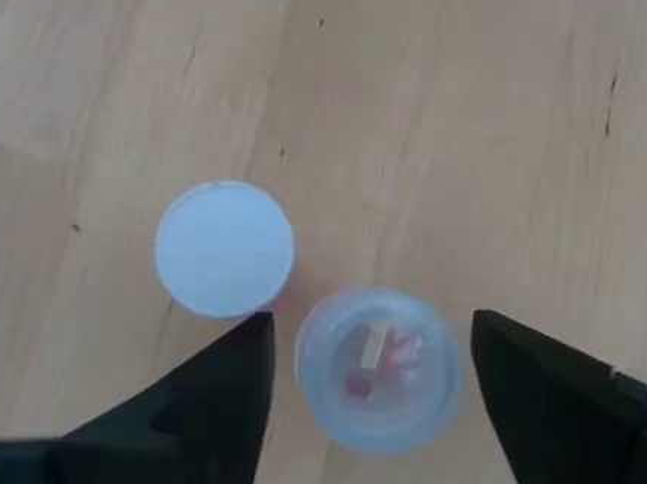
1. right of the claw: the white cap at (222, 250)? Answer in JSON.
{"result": false}
